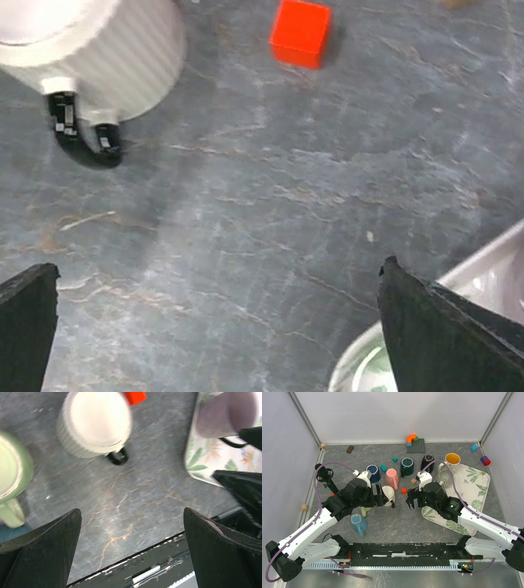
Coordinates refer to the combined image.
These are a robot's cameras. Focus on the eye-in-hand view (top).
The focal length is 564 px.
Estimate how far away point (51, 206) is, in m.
0.33
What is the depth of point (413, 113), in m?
0.29
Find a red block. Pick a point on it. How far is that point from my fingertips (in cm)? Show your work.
Where the fingertips would meet: at (217, 275), depth ≈ 15.0 cm
Red block: at (300, 33), depth ≈ 28.2 cm
Forward = object depth - fingertip depth = 28.2 - 15.0 = 13.2 cm
Right of the fingertips ≈ 4.1 cm
Down from the fingertips ≈ -10.7 cm
Straight-line distance = √(forward² + right² + down²) = √(13.2² + 4.1² + (-10.7)²) = 17.5 cm
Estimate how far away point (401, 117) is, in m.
0.29
